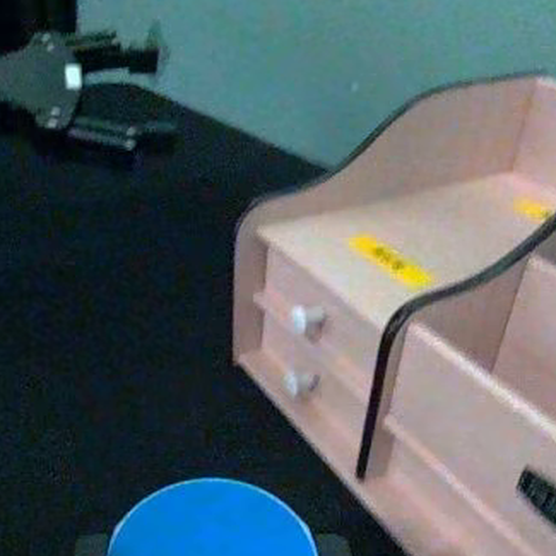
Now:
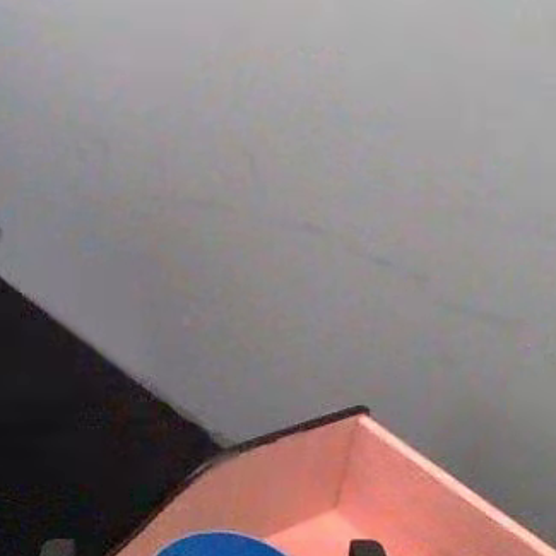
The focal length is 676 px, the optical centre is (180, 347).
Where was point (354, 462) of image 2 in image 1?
[531, 122]
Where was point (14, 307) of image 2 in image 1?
[186, 114]
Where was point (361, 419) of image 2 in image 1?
[539, 81]
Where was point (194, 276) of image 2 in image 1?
[367, 39]
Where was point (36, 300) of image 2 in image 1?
[204, 109]
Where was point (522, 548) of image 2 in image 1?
out of view
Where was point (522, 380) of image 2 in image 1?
out of view
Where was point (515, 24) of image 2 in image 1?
out of view
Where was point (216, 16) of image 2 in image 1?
out of view
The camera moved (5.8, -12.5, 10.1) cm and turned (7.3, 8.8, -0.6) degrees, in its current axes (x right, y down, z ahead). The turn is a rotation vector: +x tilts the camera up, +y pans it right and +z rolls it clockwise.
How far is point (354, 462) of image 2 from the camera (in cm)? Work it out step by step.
Same point in image 1: (531, 122)
Lens distortion: small
Without the rotation = (531, 122) rotated by (-7.3, -8.8, 0.6) degrees = (401, 228)
Shift in y = 228 − 462 = -234 px
Pixels from centre = 228 − 347 = -119 px
Depth = (focal length × move down − pixels from centre × move ahead) ÷ shift = (676 × (-12.5) − (-119) × 10.1) ÷ (-234) = (-8450 − (-1201.9)) ÷ (-234) = -7248.1 ÷ (-234) = 31.0 cm
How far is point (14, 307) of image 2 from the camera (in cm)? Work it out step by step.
Same point in image 1: (186, 114)
Lens distortion: small
Without the rotation = (186, 114) rotated by (-7.3, -8.8, 0.6) degrees = (85, 205)
Shift in y = 205 − 307 = -102 px
Pixels from centre = 205 − 347 = -142 px
Depth = (focal length × move down − pixels from centre × move ahead) ÷ shift = (676 × (-12.5) − (-142) × 10.1) ÷ (-102) = (-8450 − (-1434.2)) ÷ (-102) = -7015.8 ÷ (-102) = 68.8 cm
